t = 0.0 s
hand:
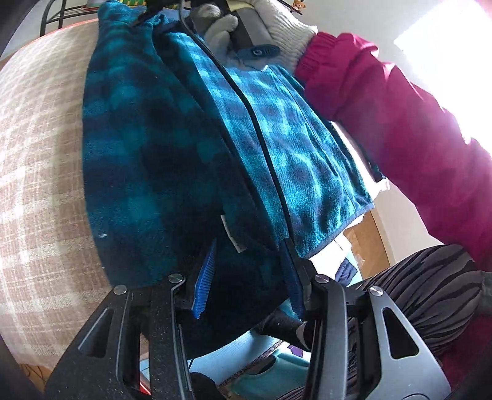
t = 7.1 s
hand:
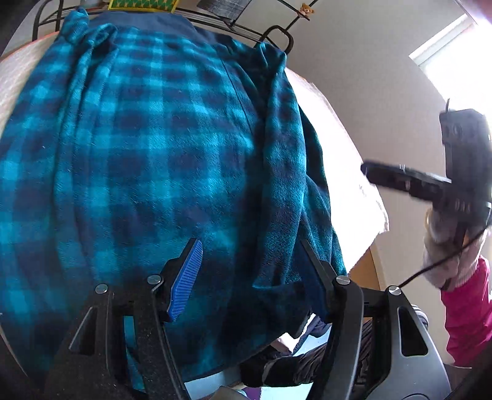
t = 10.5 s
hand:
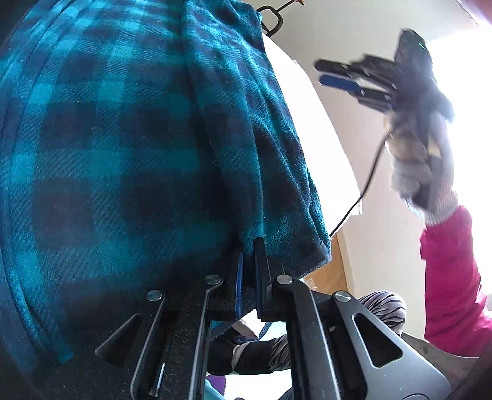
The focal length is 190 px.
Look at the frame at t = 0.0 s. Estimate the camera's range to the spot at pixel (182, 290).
~0.073 m
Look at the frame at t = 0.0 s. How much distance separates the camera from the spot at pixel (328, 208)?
~0.228 m
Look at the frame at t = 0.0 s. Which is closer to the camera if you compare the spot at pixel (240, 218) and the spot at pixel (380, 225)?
the spot at pixel (240, 218)
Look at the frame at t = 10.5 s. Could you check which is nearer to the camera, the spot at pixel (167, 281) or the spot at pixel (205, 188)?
the spot at pixel (167, 281)
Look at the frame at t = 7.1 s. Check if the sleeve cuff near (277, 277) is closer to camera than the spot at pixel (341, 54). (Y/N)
Y
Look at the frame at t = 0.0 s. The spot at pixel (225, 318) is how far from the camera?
~0.117 m
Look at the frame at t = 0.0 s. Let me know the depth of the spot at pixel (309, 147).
~0.271 m
